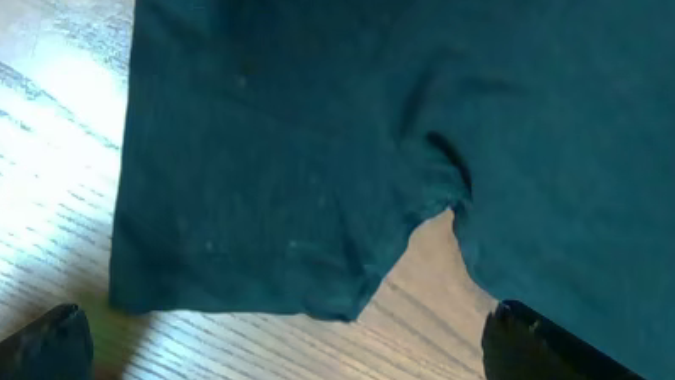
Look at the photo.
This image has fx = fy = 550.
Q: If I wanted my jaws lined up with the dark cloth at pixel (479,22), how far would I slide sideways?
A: 3.4 inches right
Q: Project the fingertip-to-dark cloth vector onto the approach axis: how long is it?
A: approx. 6.9 inches
